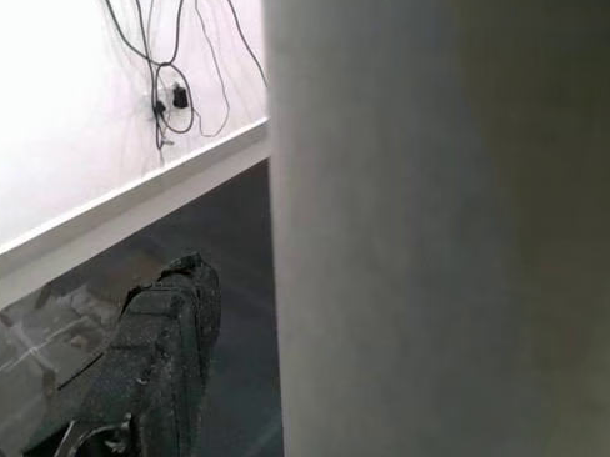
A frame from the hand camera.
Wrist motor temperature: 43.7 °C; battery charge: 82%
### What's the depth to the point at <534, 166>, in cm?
4.1

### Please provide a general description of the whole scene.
A large, blurred, pale grey surface fills the right side of the view. On the left, dark cables hang against a white wall, with a dark plug among them. Below the wall is a dark floor, with a bulky black object in the lower left.

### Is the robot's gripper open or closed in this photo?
It cannot be determined with certainty from this view whether the gripper is open or closed.

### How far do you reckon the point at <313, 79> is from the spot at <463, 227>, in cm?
1.9

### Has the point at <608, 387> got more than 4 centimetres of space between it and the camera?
Yes

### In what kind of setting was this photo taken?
The photo appears to have been taken indoors, beside a white wall with a dark floor below it.

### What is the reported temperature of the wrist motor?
43.7 °C

